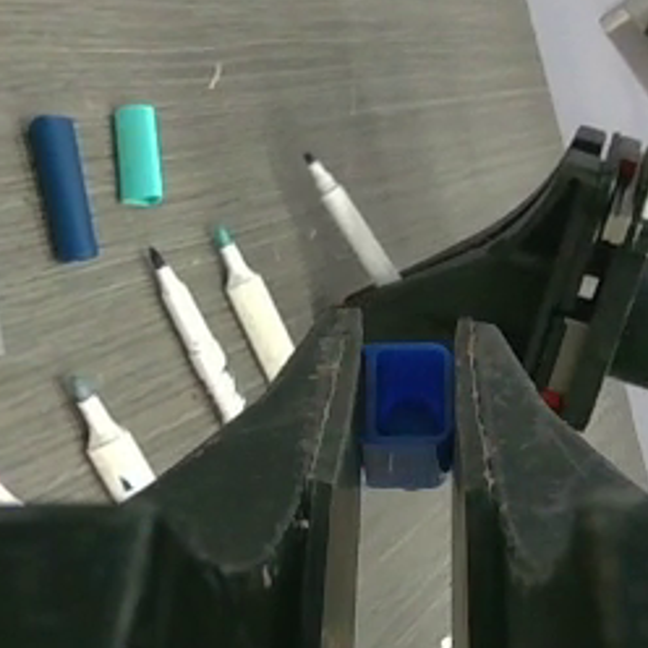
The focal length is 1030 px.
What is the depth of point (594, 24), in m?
0.691
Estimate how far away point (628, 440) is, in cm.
64.7
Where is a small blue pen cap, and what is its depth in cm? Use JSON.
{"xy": [408, 411], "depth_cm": 12.6}
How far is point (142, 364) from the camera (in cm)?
31.1
